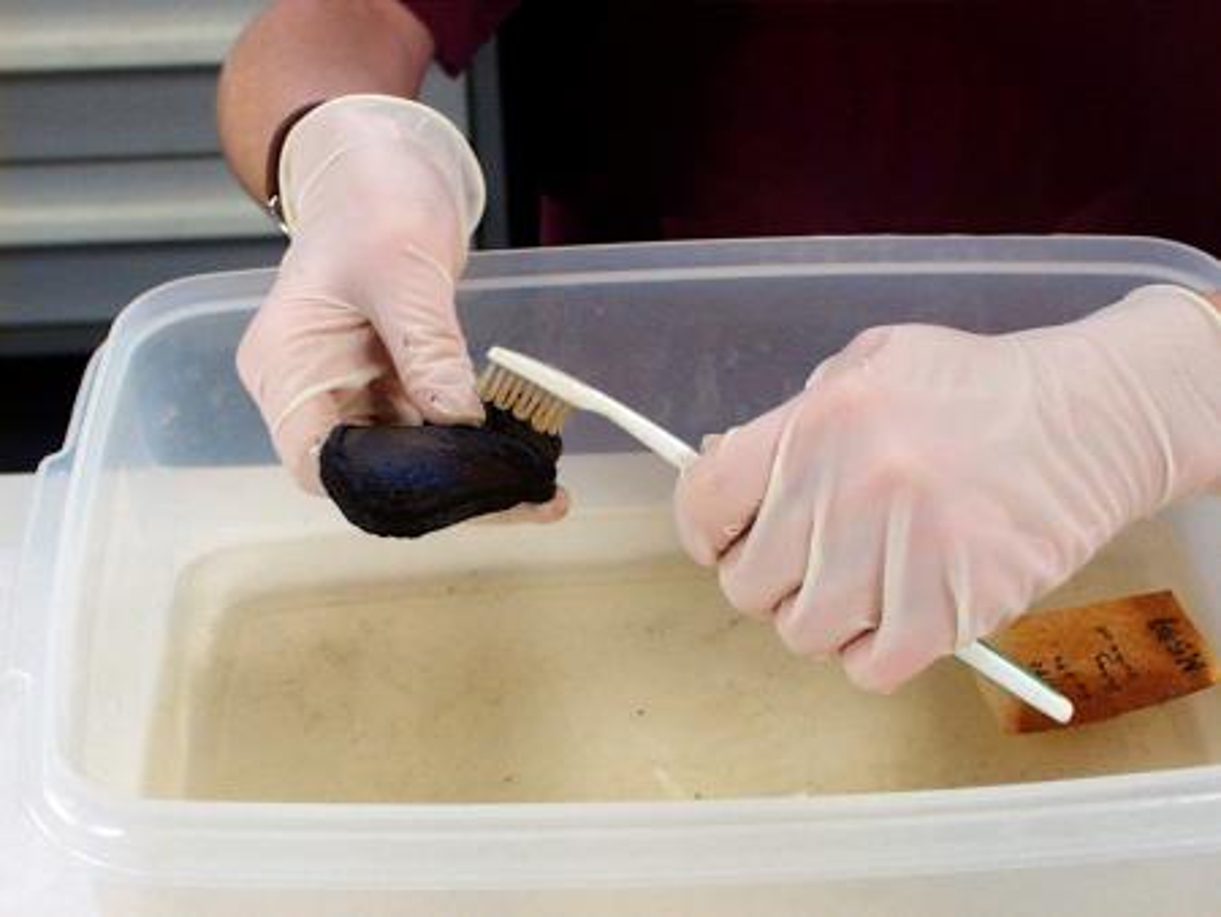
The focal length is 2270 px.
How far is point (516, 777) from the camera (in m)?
0.67
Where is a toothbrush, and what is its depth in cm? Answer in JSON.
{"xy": [565, 397], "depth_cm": 62.4}
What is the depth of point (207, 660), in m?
0.70
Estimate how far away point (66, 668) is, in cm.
60.6
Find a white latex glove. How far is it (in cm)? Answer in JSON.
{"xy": [367, 280], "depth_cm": 64.2}
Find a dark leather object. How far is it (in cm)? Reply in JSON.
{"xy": [435, 473], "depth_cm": 60.2}
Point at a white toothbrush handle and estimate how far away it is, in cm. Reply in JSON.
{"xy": [970, 652], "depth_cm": 58.2}
